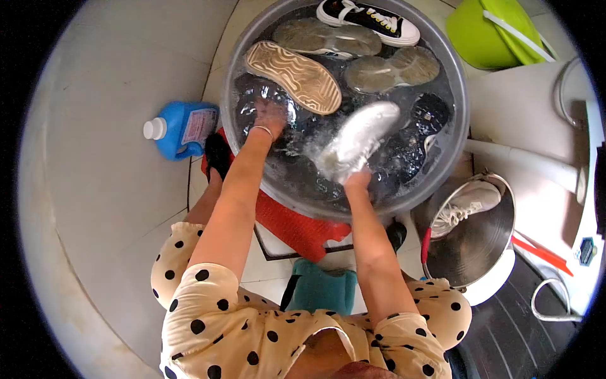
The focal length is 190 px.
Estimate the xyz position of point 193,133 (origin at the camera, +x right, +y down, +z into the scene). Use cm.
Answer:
(-38.2, -18.0, 50.2)

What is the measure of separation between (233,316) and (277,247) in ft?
1.958

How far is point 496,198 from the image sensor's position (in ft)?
1.235

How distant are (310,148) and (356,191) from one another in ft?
0.501

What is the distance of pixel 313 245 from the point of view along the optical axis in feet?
2.373

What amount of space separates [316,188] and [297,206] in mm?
70

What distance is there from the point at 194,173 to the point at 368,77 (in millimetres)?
734

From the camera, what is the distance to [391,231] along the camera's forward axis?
2.178 ft

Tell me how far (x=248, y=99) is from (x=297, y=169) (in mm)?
239

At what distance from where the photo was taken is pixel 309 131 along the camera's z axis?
1.612 feet

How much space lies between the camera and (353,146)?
18.41 inches

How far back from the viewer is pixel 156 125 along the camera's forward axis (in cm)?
34.7

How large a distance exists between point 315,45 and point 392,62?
0.203 m

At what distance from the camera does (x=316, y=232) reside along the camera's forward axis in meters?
0.703

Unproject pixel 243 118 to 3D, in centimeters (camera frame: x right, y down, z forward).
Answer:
(-19.1, -19.3, 46.6)

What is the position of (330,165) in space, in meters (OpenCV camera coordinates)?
(0.039, -0.070, 0.515)

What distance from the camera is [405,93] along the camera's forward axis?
431 millimetres

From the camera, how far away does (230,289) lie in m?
0.215
